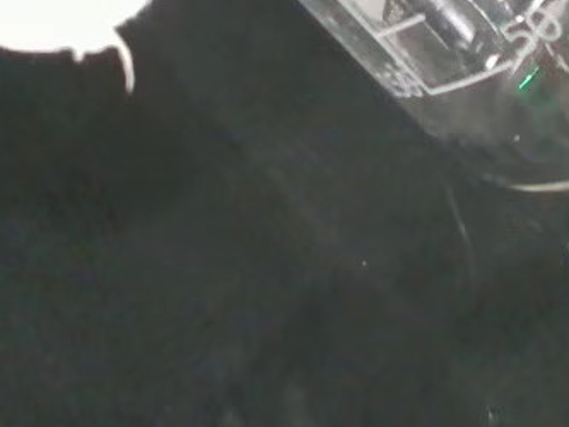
[request] Depth to point 202,323, please. Tell me briefly.
[reply] About 266 mm from the camera.
[request] How much distance separates the camera from point 445,149? Answer in a sentence.
[reply] It's 285 mm away.
[request] In this image, is point 98,188 over 100 mm away from the camera? (Y/N)
[reply] Y
[request] Depth estimate for point 293,320, please. Tell me briefly.
[reply] Maybe 274 mm.
[request] Report the depth value at point 175,255. Tell me briefly.
[reply] Roughly 262 mm.
[request] Point 395,236 is how far from point 293,320? Tell me briefly.
[reply] Estimated: 36 mm.
